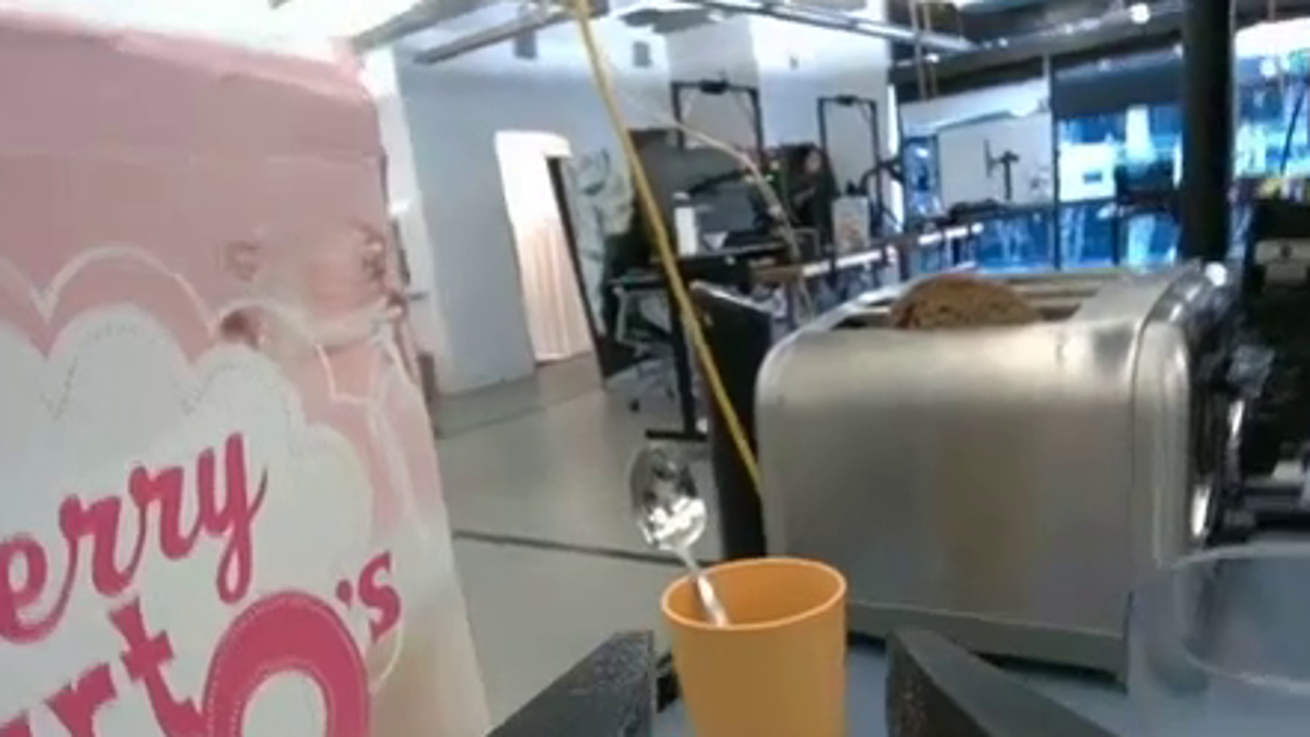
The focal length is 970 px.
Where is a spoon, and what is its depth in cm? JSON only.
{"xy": [681, 545], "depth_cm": 45.4}
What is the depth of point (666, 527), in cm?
45.0
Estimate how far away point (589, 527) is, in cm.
419.1
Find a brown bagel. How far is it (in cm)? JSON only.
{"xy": [960, 301], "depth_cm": 54.3}
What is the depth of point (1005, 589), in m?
0.530
